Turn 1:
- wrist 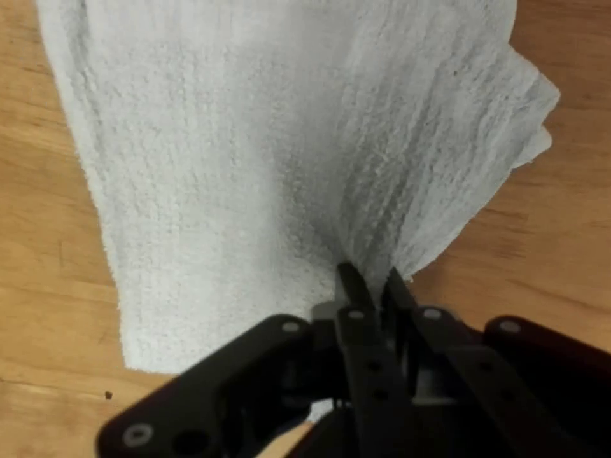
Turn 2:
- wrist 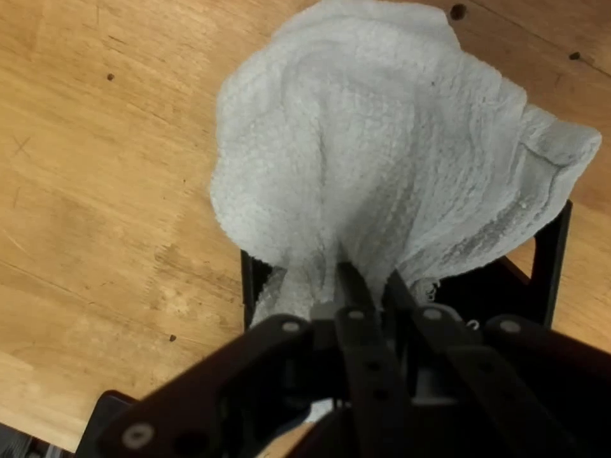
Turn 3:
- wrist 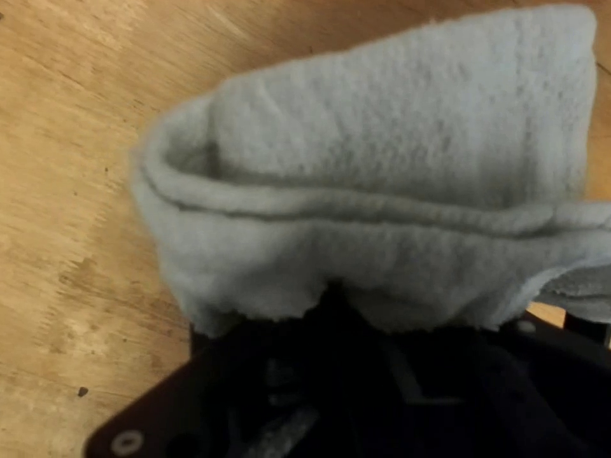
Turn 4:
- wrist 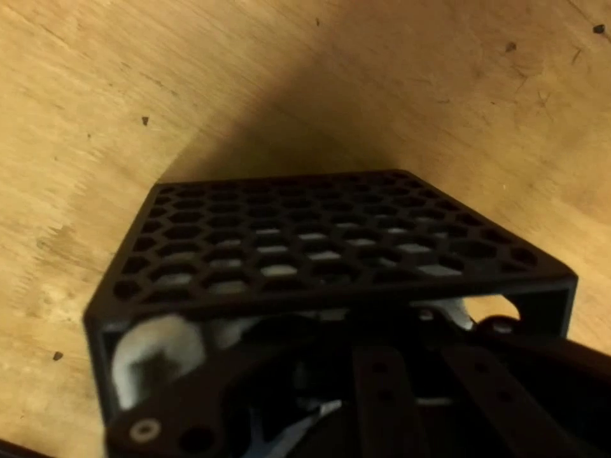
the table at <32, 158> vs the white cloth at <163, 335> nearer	The white cloth.
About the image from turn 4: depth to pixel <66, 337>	25.6 centimetres.
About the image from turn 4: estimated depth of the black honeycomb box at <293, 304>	11.5 centimetres.
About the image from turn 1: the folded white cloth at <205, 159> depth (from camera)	17.5 centimetres.
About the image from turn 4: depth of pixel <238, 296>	11.6 centimetres.
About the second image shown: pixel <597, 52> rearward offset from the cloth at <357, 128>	13.9 centimetres.
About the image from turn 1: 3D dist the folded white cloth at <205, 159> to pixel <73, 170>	7.9 centimetres.
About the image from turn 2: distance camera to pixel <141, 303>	35.5 centimetres.
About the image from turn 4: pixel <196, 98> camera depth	22.5 centimetres.
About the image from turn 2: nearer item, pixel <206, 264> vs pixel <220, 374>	Pixel <220, 374>.
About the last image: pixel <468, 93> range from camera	24.8 centimetres.
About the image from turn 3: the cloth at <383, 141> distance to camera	11.0 centimetres.
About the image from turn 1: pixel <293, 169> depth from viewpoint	17.0 centimetres.
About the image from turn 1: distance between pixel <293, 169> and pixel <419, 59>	5.6 centimetres.
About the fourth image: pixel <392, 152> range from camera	25.2 centimetres.
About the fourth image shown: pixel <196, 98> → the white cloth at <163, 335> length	14.7 centimetres.
